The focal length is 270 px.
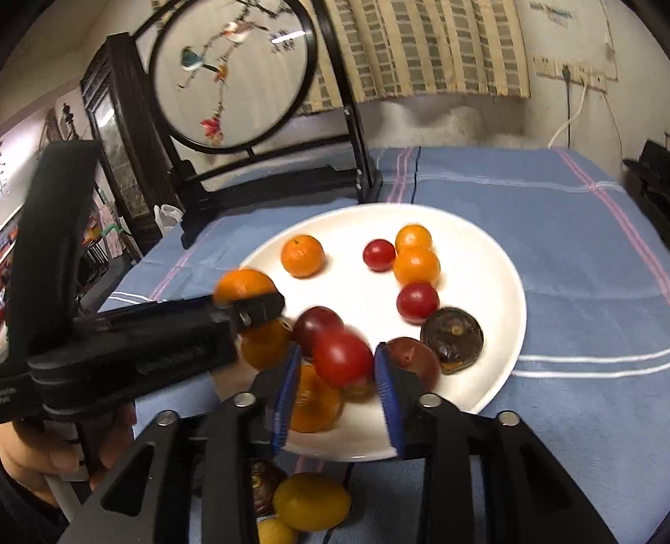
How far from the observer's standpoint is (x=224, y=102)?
0.322 metres

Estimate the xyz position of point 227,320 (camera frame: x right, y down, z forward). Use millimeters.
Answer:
(-39, 17, 91)

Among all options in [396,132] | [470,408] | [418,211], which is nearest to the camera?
[470,408]

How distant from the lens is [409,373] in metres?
0.097

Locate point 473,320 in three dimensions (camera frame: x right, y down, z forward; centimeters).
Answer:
(9.3, 3.2, 15.9)

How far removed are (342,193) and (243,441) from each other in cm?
40.1

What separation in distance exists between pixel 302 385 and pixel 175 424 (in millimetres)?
86

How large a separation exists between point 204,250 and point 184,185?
155mm

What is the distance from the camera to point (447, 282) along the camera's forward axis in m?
0.217

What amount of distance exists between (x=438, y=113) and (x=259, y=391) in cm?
104.2

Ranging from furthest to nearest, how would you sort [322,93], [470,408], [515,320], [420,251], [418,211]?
1. [322,93]
2. [418,211]
3. [420,251]
4. [515,320]
5. [470,408]

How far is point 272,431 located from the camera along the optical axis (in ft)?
0.222

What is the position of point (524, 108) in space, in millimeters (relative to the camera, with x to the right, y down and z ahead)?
(681, -604, 649)

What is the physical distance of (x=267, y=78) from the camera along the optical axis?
293mm

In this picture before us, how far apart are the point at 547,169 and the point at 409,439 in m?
0.504

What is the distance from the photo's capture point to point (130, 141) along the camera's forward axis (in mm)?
1014

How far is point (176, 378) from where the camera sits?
7.3cm

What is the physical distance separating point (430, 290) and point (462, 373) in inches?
2.52

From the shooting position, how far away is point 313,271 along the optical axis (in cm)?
26.4

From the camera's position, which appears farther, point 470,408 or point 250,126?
point 250,126

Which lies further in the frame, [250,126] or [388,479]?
[250,126]

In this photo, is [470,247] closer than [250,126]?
Yes

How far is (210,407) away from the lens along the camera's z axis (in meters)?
0.185
